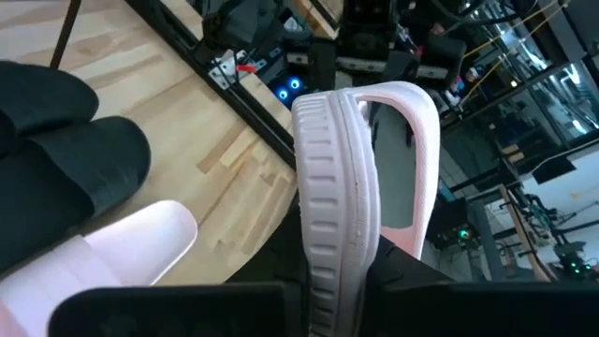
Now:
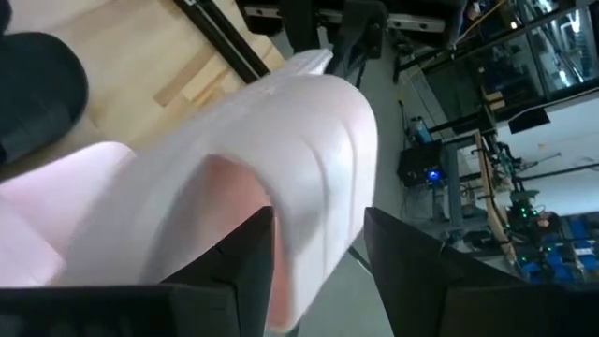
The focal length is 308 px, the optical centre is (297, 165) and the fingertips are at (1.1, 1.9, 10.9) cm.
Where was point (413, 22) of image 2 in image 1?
[423, 70]
